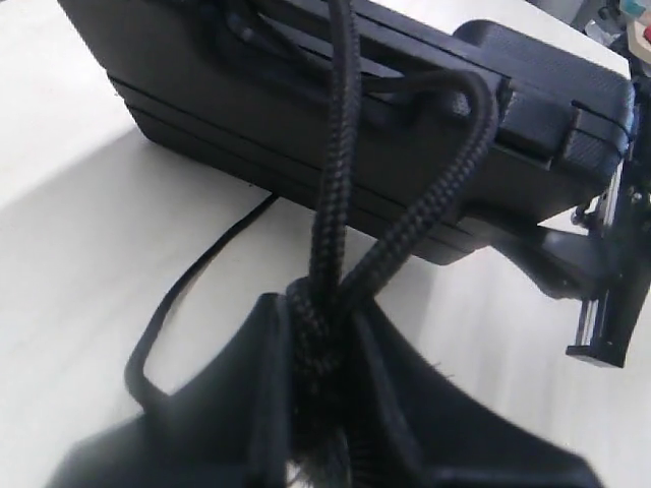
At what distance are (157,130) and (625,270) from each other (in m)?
0.305

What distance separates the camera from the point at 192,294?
0.328 metres

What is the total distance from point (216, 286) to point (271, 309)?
24.3 centimetres

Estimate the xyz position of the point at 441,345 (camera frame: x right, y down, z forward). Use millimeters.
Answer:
(88, 92, 374)

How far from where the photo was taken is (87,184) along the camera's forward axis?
35.5 centimetres

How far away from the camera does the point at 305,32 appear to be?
21.3cm

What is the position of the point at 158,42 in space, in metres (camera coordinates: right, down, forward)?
(-0.080, -0.087, 0.245)

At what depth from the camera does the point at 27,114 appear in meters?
0.375

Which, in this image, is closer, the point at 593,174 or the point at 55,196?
the point at 593,174

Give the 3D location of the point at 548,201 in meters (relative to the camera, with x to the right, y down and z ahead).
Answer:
(0.103, -0.009, 0.232)

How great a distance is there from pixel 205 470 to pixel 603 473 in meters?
0.399

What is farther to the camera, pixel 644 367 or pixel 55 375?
pixel 644 367

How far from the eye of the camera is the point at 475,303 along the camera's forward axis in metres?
0.412

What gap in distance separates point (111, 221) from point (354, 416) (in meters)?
0.290

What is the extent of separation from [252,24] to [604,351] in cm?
22.3

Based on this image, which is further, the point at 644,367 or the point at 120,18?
the point at 644,367

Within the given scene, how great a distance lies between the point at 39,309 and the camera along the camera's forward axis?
290mm

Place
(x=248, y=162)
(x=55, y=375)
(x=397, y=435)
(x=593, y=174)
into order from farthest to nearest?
(x=248, y=162)
(x=55, y=375)
(x=593, y=174)
(x=397, y=435)

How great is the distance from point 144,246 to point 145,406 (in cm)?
10.8

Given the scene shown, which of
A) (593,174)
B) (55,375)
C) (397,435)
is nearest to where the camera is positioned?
(397,435)

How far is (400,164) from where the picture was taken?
0.261 m

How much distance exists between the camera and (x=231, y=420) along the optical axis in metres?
0.065

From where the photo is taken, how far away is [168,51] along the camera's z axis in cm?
24.9
